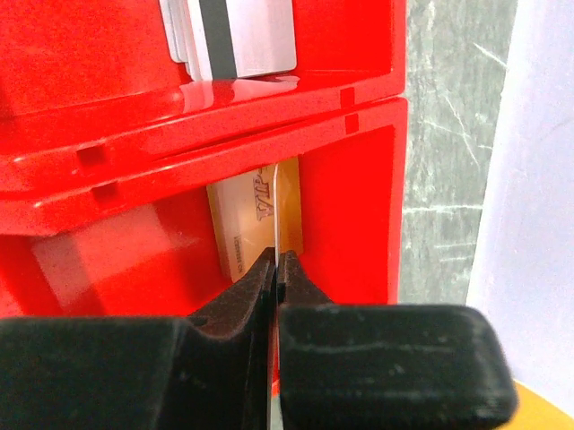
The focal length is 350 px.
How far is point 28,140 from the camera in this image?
0.315 ft

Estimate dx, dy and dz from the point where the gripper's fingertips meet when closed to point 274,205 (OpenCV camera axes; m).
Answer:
(-0.007, -0.021, 0.048)

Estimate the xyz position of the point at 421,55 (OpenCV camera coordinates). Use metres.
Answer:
(0.096, -0.119, 0.264)

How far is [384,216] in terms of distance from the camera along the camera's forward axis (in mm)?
177

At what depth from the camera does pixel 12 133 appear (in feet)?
0.35

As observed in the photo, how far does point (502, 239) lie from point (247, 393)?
0.45m

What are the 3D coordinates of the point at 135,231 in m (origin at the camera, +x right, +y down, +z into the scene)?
(-0.079, 0.010, 0.176)

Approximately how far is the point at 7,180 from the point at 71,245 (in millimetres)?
89

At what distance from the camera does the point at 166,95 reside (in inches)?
5.59

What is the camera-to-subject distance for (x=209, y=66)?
6.23 inches

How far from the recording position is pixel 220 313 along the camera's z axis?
0.08m

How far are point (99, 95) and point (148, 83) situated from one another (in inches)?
0.84

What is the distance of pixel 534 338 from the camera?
420 mm

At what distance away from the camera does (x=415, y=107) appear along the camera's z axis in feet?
0.92

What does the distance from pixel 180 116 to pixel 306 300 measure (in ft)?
0.20

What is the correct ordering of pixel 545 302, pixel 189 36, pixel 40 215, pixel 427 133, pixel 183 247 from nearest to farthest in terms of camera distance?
pixel 40 215 < pixel 189 36 < pixel 183 247 < pixel 427 133 < pixel 545 302

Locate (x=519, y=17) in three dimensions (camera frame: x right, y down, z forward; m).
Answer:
(0.212, -0.183, 0.327)

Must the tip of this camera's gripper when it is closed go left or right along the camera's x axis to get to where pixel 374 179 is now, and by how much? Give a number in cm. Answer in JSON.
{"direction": "right", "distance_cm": 4.3}

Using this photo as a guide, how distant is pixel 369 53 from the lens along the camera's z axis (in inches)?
5.86

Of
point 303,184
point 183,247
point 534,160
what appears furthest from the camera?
point 534,160

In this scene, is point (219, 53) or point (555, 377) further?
point (555, 377)

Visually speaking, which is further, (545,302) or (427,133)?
(545,302)

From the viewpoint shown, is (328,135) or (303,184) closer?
(328,135)

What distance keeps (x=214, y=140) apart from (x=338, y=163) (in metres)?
0.09

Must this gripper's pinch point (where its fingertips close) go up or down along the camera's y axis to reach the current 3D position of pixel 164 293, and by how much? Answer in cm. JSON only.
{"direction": "down", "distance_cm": 2.8}

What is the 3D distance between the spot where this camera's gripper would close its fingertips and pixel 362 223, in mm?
60

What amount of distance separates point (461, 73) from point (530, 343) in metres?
0.34
